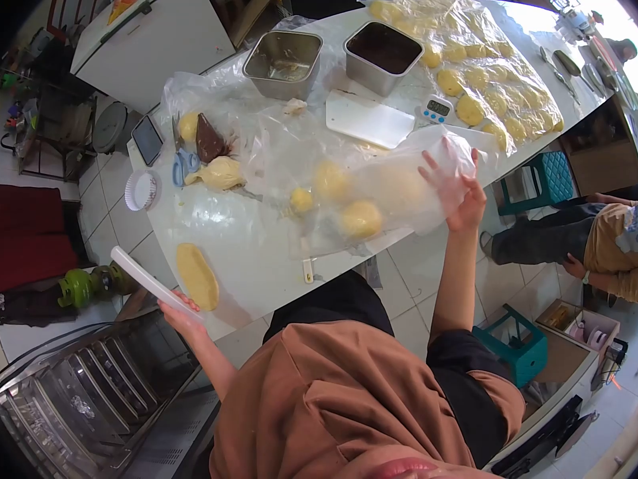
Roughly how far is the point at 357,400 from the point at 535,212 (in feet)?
5.937

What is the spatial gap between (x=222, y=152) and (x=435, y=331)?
55.0 cm

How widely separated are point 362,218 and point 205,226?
0.335m

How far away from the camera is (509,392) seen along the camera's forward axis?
0.484 feet

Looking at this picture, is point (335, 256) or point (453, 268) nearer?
point (453, 268)

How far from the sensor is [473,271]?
1.153 ft

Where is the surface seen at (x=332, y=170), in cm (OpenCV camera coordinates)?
(2.4, -12.3, 42.6)

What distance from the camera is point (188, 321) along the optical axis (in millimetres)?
386

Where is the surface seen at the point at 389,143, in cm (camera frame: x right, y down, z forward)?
(13.4, -18.7, 43.9)

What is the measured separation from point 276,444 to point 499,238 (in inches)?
63.31

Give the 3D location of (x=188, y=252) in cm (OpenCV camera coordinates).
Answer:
(-29.7, 2.8, 50.4)

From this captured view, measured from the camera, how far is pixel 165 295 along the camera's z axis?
38.6 cm

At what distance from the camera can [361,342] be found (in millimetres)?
247

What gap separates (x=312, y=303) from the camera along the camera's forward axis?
529 mm

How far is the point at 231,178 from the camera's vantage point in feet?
1.541

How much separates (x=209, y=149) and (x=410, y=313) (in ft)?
4.336

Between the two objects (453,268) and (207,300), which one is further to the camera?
(207,300)

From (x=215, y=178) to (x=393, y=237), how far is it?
37.9 cm

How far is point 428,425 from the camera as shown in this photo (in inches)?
5.54

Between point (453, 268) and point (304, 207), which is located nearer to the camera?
point (453, 268)

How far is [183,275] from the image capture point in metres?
0.507
